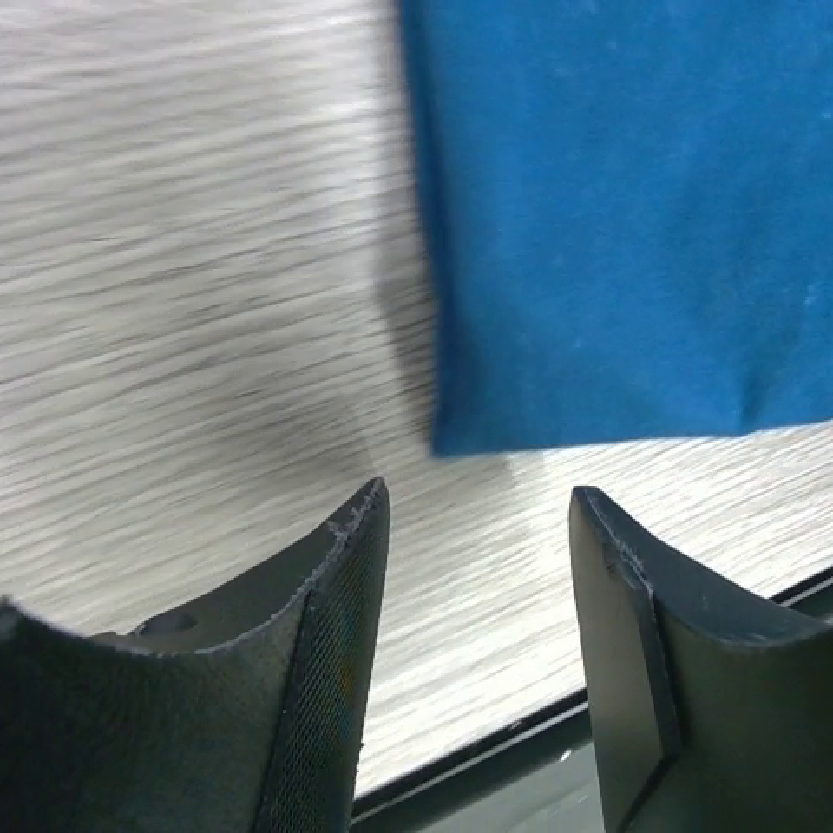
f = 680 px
(1) Right or left: which way to slide the gripper toward the blue cloth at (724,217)? Use a full sentence.
Solution: Compared with the jaws, the blue cloth is off to the right.
(2) How far is the blue cloth in front of your fingers, counting only the gripper's forward direction? Give it in centimetres. Use a full sentence.
Solution: The remaining forward travel before the fingers are even with the blue cloth is 6.3 centimetres.
